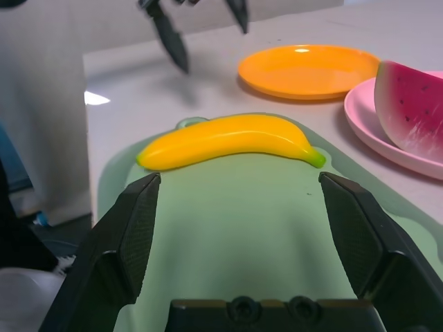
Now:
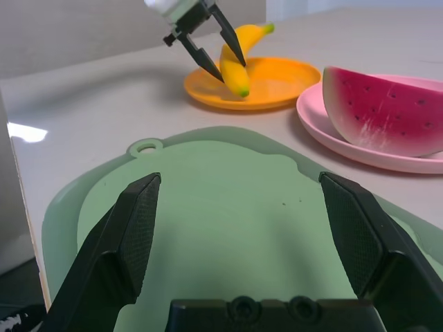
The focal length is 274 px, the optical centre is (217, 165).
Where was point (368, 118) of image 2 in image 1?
[419, 120]
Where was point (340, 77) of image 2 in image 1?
[396, 73]
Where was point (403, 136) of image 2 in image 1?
out of view
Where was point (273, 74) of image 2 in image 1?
[332, 64]
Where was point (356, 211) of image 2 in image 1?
on the gripper
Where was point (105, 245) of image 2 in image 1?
on the gripper
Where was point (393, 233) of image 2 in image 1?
on the gripper
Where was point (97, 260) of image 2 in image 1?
on the gripper
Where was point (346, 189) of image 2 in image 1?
on the gripper
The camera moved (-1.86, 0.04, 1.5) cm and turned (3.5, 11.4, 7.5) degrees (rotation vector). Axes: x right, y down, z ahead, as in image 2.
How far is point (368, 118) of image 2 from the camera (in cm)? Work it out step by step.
Match in image 1: (419, 120)
Lens distortion: small
Corrected for the turn = (419, 120) rotated by (-3.5, -11.4, -7.5) degrees = (338, 121)
Disparity in x = 338 − 368 = -30 px
Pixels from centre = 338 − 217 = 121 px
Depth = (focal length × move right − pixels from centre × move ahead) ÷ disparity = (274 × (-1.86) − 121 × 1.5) ÷ (-30) = (-509.64 − 181.5) ÷ (-30) = -691.14 ÷ (-30) = 23.0 cm
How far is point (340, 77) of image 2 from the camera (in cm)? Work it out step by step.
Match in image 1: (396, 73)
Lens distortion: small
Corrected for the turn = (396, 73) rotated by (-3.5, -11.4, -7.5) degrees = (313, 82)
Disparity in x = 313 − 340 = -27 px
Pixels from centre = 313 − 217 = 96 px
Depth = (focal length × move right − pixels from centre × move ahead) ÷ disparity = (274 × (-1.86) − 96 × 1.5) ÷ (-27) = (-509.64 − 144) ÷ (-27) = -653.64 ÷ (-27) = 24.2 cm
